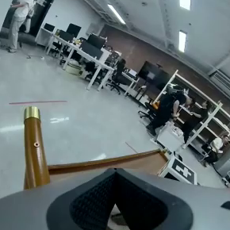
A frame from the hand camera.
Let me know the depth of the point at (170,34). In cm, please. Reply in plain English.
The depth is 343cm.
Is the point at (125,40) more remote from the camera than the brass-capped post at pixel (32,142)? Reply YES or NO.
YES
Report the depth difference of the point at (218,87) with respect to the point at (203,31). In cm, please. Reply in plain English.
About 149cm further away.
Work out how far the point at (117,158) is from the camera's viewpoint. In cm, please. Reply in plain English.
That's 43cm.
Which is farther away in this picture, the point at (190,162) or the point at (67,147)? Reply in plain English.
Farther: the point at (190,162)
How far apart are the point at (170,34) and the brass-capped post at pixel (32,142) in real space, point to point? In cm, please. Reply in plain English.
Around 473cm.
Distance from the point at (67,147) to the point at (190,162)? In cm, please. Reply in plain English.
My estimate is 332cm.
